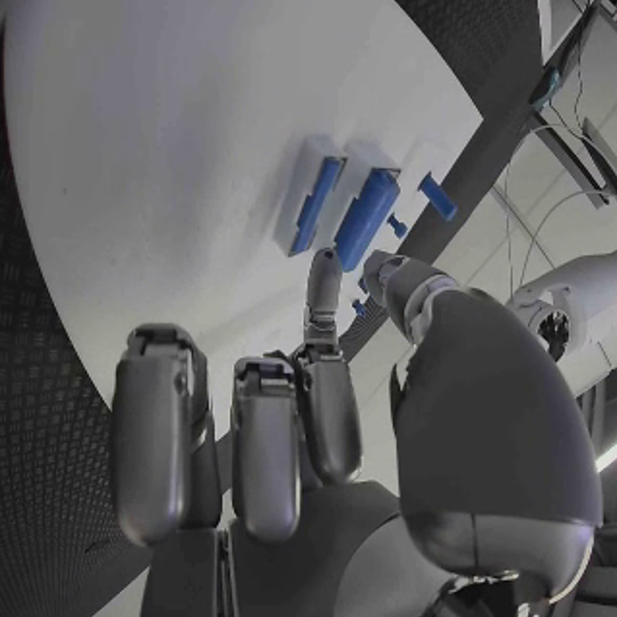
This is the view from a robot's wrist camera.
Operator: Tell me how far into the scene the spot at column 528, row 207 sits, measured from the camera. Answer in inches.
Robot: Approx. 39.5 in
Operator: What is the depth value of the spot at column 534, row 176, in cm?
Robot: Approx. 93.2 cm
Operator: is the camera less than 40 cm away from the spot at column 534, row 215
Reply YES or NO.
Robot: NO
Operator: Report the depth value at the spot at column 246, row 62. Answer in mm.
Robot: Approx. 70 mm
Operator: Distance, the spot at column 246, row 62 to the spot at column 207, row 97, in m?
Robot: Approx. 0.015 m
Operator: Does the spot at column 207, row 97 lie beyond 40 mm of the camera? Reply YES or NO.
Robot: YES
